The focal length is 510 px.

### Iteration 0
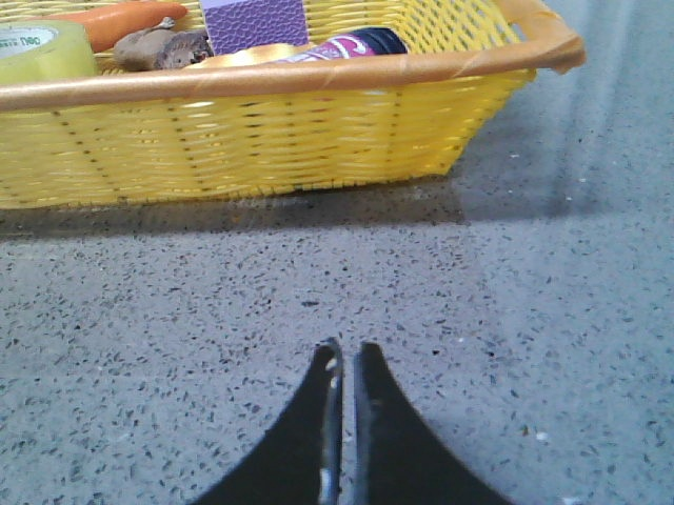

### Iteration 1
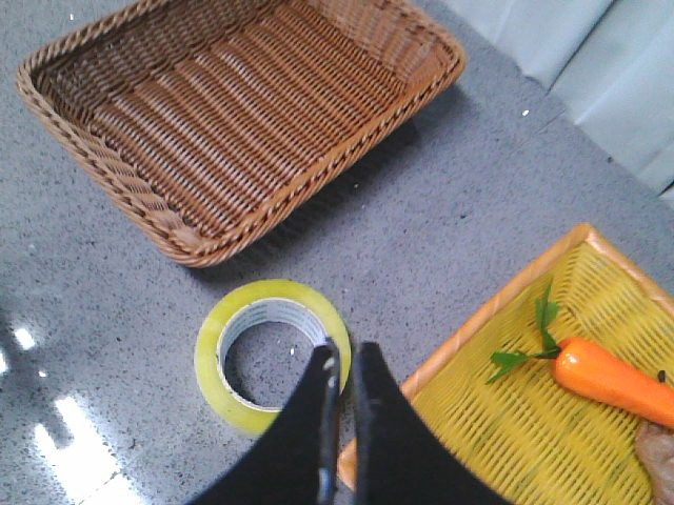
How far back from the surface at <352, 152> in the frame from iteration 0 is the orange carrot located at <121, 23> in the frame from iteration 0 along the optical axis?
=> ~170 mm
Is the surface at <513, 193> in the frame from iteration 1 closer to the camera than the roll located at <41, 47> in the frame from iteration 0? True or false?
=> false
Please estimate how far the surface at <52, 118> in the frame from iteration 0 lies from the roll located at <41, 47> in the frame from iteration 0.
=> ~122 mm
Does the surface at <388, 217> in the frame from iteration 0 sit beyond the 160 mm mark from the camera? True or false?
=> true
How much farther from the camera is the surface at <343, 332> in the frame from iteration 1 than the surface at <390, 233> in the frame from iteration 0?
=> 157 mm
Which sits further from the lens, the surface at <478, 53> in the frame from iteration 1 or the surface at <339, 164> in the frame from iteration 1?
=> the surface at <478, 53> in the frame from iteration 1
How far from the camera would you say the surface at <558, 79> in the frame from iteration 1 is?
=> ~575 mm
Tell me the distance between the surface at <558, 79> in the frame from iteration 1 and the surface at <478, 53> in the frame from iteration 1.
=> ~93 mm
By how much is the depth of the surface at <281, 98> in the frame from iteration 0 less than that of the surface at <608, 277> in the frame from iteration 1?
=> 247 mm
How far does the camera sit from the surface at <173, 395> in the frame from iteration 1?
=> ~390 mm
